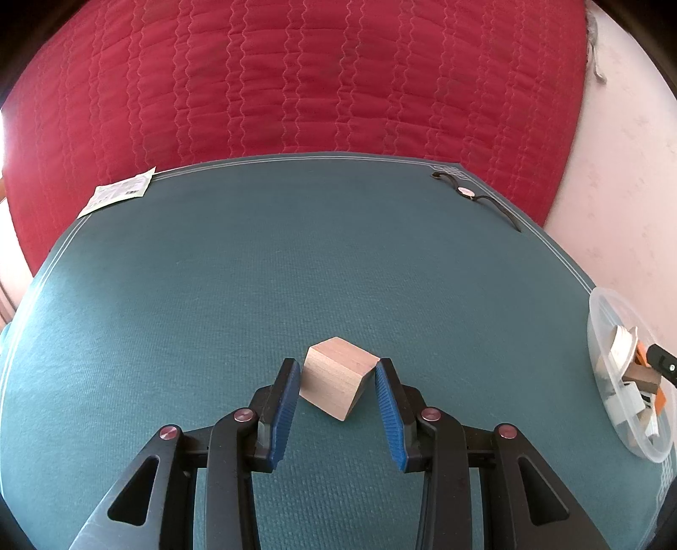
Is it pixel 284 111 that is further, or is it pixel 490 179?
pixel 490 179

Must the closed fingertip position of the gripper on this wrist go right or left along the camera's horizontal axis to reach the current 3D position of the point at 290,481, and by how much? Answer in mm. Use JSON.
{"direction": "left", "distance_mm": 24}

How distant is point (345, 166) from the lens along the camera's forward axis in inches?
15.14

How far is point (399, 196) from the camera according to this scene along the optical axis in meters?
0.325

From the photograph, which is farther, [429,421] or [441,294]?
[441,294]

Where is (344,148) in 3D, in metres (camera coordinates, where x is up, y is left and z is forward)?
(0.287, -0.009, 0.446)

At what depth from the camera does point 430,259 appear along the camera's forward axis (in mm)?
233

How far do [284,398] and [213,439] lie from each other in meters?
0.033

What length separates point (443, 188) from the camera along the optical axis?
0.374 metres

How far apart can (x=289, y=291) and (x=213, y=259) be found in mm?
80

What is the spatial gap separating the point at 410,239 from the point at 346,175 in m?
0.169

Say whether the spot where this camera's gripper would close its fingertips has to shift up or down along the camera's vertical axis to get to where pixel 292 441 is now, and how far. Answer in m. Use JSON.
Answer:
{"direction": "down", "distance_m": 0.037}

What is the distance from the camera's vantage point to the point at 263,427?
7.4cm

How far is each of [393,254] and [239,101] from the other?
39.0 cm

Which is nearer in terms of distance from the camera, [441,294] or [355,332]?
[355,332]

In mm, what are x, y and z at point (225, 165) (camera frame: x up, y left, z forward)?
(223, 191, 368)

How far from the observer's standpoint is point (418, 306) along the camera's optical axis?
0.620 ft

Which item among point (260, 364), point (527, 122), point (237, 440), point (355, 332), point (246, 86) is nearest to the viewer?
point (237, 440)

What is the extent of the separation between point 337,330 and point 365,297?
3.7 cm

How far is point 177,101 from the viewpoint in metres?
0.293

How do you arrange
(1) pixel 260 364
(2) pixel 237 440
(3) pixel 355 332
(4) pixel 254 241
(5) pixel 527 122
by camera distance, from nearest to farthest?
(2) pixel 237 440
(1) pixel 260 364
(3) pixel 355 332
(4) pixel 254 241
(5) pixel 527 122

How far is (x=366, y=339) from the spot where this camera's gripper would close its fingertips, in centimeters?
3.9

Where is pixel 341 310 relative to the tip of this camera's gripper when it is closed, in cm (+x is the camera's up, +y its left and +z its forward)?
(2.6, -0.1, 4.9)

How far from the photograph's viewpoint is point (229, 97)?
1.062ft

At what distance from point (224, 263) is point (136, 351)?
0.102m

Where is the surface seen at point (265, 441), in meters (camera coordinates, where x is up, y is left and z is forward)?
(-0.045, 0.023, 0.071)

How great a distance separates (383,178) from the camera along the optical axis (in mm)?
366
